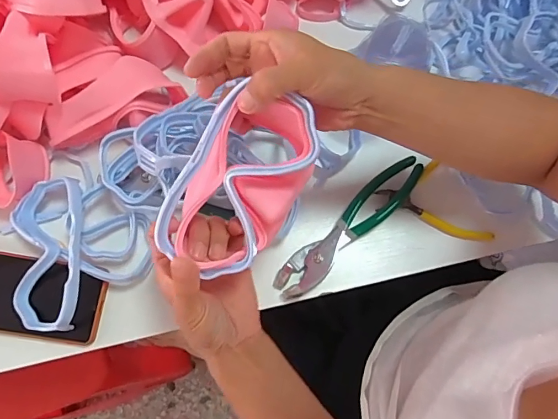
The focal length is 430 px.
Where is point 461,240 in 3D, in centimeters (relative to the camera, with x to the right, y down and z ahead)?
(19.8, 3.4, 46.9)

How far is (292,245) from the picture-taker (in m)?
0.468

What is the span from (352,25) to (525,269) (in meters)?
0.360

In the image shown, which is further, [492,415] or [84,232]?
[84,232]

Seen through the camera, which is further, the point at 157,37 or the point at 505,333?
the point at 157,37

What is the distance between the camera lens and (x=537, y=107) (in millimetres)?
358

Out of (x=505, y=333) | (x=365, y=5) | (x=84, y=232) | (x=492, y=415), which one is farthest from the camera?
(x=365, y=5)

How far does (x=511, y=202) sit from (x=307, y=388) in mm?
299

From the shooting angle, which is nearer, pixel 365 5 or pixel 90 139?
pixel 90 139

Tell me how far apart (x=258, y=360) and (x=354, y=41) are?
0.406 m

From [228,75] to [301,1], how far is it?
0.258 m

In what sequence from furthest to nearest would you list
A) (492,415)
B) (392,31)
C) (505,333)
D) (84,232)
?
(392,31), (84,232), (505,333), (492,415)

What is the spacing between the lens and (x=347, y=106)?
311 mm

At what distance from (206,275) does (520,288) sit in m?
0.229

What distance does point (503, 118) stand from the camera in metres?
0.345

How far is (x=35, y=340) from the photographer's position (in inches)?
16.97

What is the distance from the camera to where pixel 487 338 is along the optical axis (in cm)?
30.7

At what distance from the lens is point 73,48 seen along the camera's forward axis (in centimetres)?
43.6

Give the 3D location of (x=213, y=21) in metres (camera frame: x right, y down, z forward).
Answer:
(-0.081, -0.233, 0.521)

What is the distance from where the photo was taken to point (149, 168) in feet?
1.295

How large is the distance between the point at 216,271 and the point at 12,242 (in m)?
0.279

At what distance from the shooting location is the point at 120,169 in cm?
44.5

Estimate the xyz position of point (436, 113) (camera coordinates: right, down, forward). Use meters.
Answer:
(0.120, -0.073, 0.327)
